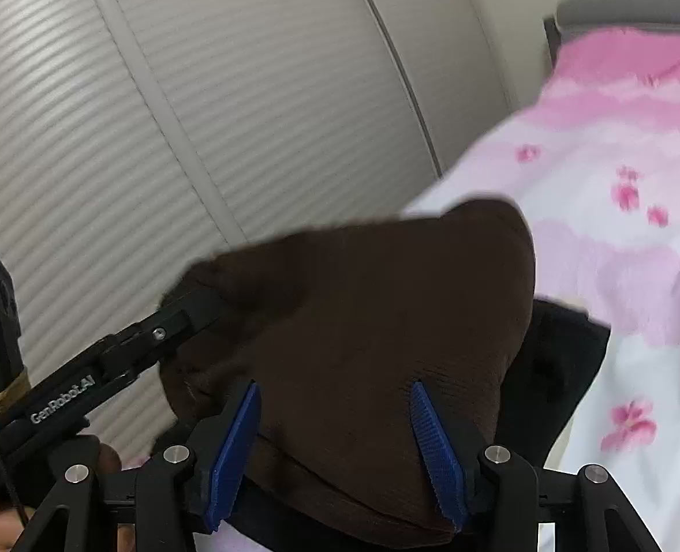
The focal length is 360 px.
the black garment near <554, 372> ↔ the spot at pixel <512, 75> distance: 2147 millimeters
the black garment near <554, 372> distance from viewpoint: 173 millimeters
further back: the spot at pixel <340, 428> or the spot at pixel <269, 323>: the spot at pixel <269, 323>
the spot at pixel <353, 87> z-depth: 1097 millimeters
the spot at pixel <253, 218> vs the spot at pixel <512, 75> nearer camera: the spot at pixel <253, 218>
